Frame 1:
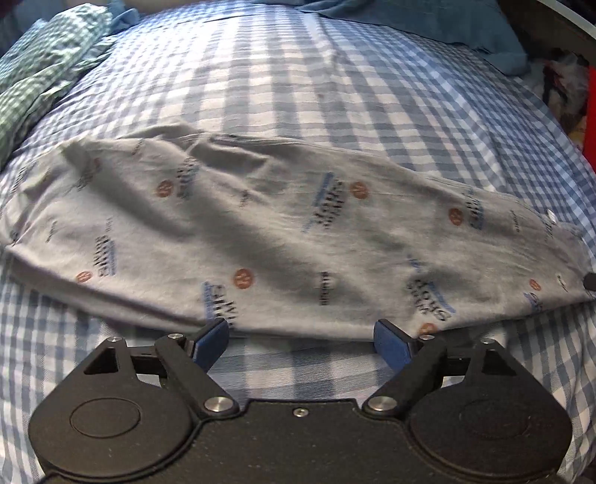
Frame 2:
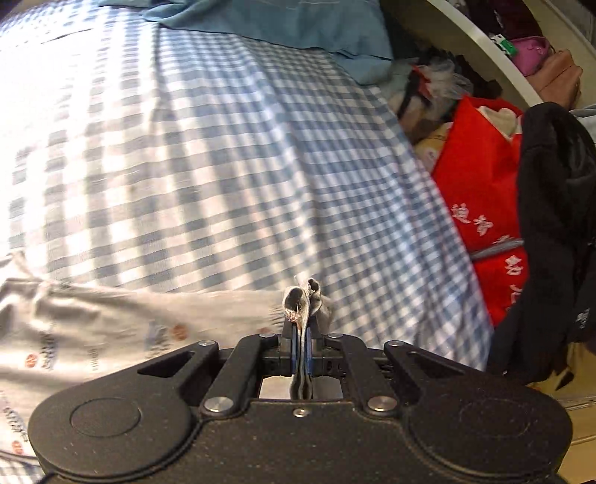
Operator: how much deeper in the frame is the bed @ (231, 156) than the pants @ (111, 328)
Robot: approximately 15.8cm
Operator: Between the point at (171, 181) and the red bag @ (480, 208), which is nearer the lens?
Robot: the point at (171, 181)
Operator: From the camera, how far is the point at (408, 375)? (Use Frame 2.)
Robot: approximately 7.2cm
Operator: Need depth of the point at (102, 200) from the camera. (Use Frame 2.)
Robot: approximately 28.2cm
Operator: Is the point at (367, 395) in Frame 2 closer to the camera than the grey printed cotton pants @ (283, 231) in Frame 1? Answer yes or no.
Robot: yes
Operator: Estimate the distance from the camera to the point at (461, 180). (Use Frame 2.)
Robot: approximately 53.4cm
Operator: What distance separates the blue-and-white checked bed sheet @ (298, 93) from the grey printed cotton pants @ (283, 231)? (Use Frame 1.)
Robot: approximately 23.6cm
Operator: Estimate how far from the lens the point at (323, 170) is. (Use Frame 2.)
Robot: approximately 47.7cm
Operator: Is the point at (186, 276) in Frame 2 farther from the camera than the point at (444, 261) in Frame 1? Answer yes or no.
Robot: yes
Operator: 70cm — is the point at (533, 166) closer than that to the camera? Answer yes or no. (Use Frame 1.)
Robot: yes
